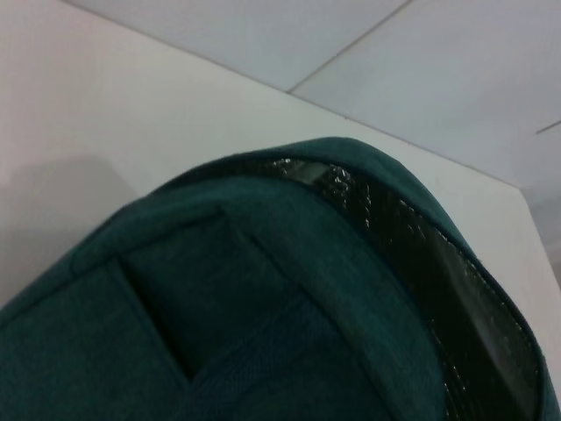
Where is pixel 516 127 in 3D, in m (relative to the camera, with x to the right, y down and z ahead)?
(0.303, -0.108, 0.677)

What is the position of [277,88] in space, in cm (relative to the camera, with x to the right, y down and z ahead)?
(0.2, -11.9, 50.9)

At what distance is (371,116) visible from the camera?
0.59 m

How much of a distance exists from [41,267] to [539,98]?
0.56 meters

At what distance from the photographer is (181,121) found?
40.5 cm

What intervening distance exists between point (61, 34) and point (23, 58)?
0.129 ft

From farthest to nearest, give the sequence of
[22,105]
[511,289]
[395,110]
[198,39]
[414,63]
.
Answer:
[511,289], [395,110], [414,63], [198,39], [22,105]

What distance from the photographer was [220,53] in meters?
0.45

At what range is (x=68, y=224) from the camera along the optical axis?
1.008 feet

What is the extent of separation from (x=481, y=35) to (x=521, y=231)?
45.7 centimetres

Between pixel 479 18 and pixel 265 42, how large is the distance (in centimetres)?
18.4

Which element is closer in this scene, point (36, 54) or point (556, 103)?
point (36, 54)

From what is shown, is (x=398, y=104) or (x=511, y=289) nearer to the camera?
(x=398, y=104)

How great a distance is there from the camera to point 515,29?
482mm

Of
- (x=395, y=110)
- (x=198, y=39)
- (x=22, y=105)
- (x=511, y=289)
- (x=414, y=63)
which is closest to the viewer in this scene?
(x=22, y=105)

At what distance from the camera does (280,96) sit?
1.680ft

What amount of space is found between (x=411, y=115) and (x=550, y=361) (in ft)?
1.37

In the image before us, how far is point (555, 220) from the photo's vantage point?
3.659 ft

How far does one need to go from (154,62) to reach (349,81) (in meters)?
0.20

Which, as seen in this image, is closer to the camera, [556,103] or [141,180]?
[141,180]

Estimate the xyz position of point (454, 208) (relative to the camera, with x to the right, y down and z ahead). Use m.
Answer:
(0.234, -0.006, 0.699)

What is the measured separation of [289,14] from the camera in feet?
1.38

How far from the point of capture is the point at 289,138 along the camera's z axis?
49.7 cm
